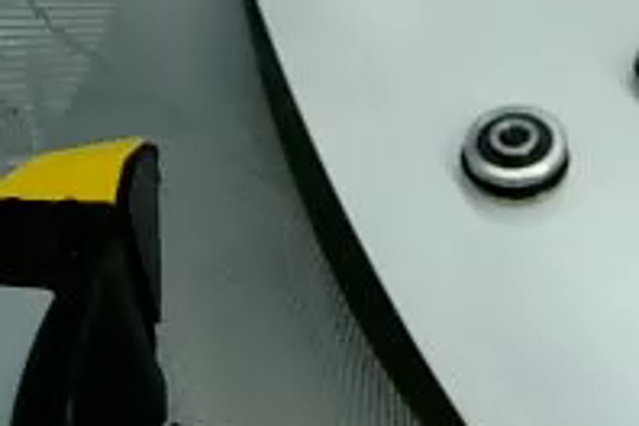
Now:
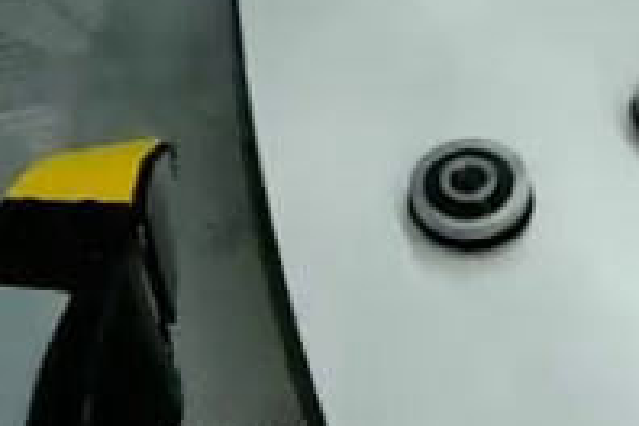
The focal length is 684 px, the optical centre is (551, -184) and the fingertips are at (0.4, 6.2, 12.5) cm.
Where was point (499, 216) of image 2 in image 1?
[542, 166]
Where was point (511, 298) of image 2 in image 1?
[559, 240]
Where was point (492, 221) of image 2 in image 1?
[537, 170]
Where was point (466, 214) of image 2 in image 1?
[514, 165]
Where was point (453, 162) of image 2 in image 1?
[499, 124]
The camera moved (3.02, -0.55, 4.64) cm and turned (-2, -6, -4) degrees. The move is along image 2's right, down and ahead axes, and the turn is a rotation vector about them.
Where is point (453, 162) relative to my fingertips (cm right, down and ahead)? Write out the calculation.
Match in image 1: (499, 124)
Lens distortion: significant, but it mostly cancels in the depth
With the camera's turn undone = (499, 124) rotated by (2, 6, 4) degrees = (551, 93)
Shift in x = 551 − 453 = 98 px
Pixels from centre = 551 − 551 = 0 px
Depth = (focal length × move right − pixels from centre × move ahead) / shift = (684 × 3.02 − 0 × 4.64) / 98 = (2065.68 − 0) / 98 = 2065.68 / 98 = 21.1 cm
Right of the camera ≈ -3.3 cm
Down from the camera ≈ 11.9 cm
From the fingertips = (right, down, depth) − fingertips = (-3.3, 11.9, 21.1) − (0.4, 6.2, 12.5) = (-3.7, 5.7, 8.6) cm
Would closing now pinch that exact spot? no
